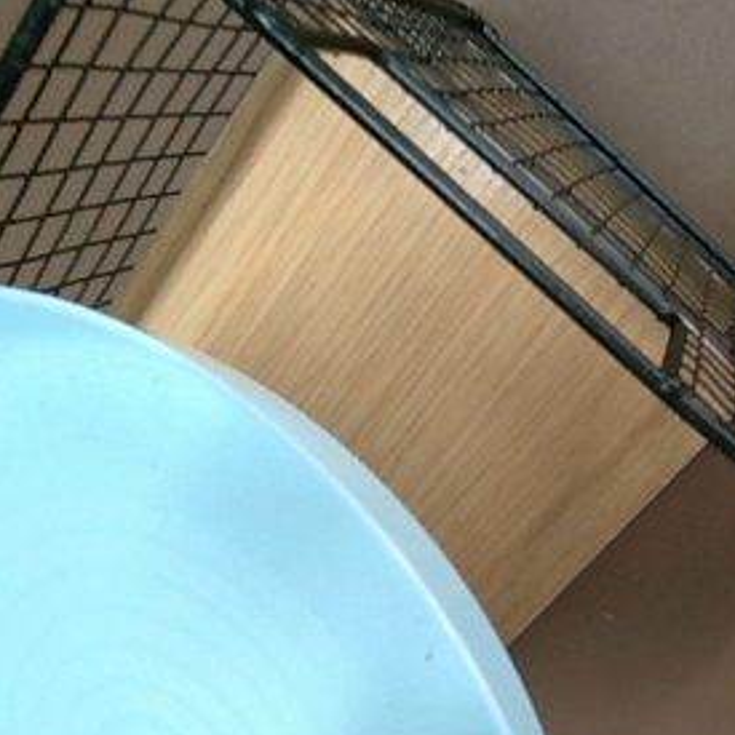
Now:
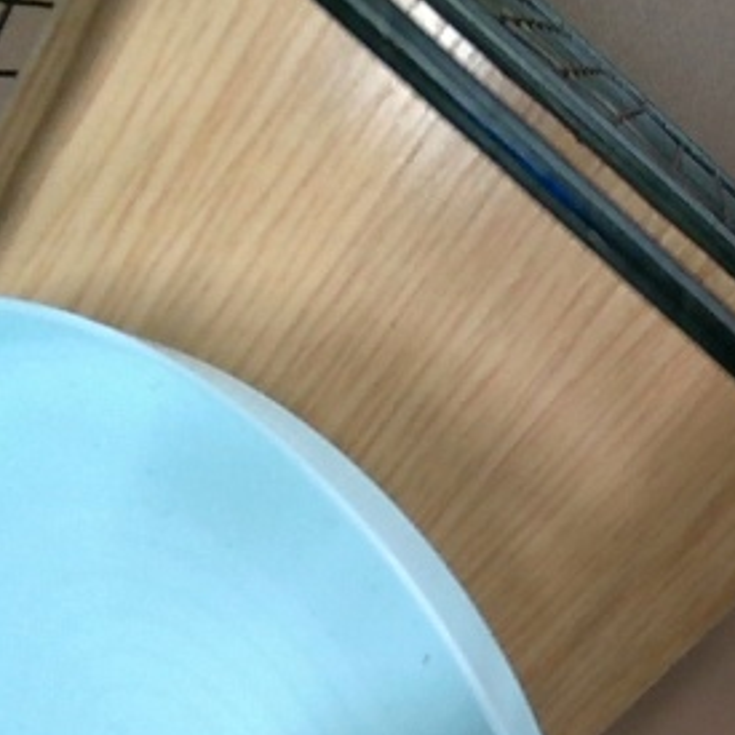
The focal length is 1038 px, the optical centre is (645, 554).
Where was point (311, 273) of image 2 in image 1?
[378, 278]
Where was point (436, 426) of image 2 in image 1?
[454, 377]
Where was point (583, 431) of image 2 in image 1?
[548, 383]
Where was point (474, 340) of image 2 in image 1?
[479, 323]
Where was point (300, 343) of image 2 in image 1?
[369, 322]
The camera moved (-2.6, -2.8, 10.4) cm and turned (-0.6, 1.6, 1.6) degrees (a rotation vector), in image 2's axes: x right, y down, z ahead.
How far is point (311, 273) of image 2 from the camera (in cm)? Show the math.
Match in image 1: (378, 278)
Lens distortion: small
With the camera's turn undone = (378, 278) rotated by (0.6, -1.6, -1.6) degrees = (338, 272)
Parallax in x = 338 − 311 = 27 px
Pixels from centre = 338 − 645 = -307 px
Depth = (focal length × move right − pixels from centre × move ahead) ÷ parallax = (1038 × (-2.6) − (-307) × 10.4) ÷ 27 = (-2698.8 − (-3192.8)) ÷ 27 = 494 ÷ 27 = 18.3 cm
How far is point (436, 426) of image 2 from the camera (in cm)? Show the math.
Match in image 1: (454, 377)
Lens distortion: small
With the camera's turn undone = (454, 377) rotated by (0.6, -1.6, -1.6) degrees = (418, 371)
Parallax in y = 371 − 426 = -55 px
Pixels from centre = 371 − 554 = -183 px
Depth = (focal length × move down − pixels from centre × move ahead) ÷ parallax = (1038 × (-2.8) − (-183) × 10.4) ÷ (-55) = (-2906.4 − (-1903.2)) ÷ (-55) = -1003.2 ÷ (-55) = 18.2 cm
